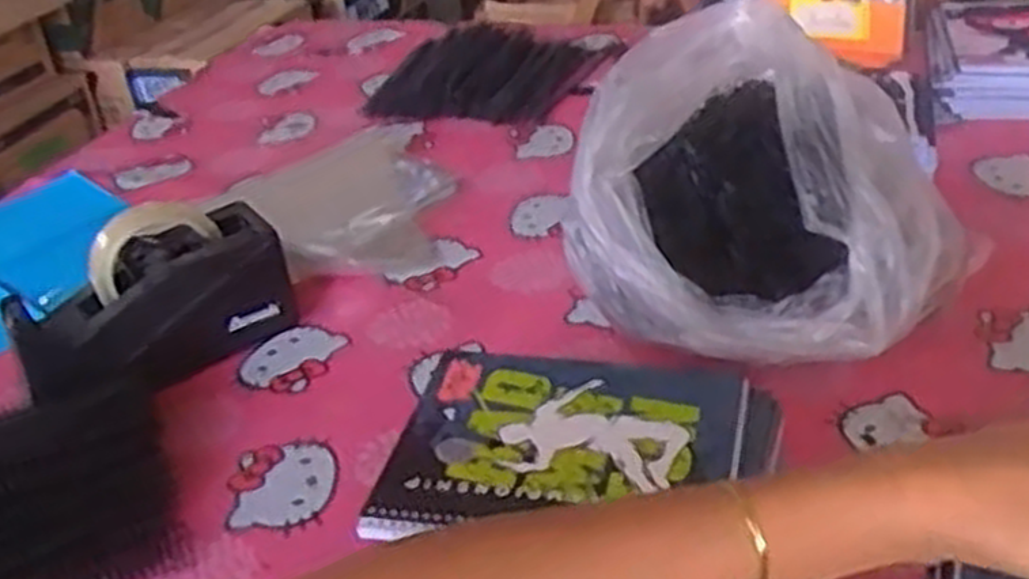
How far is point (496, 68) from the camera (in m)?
1.26
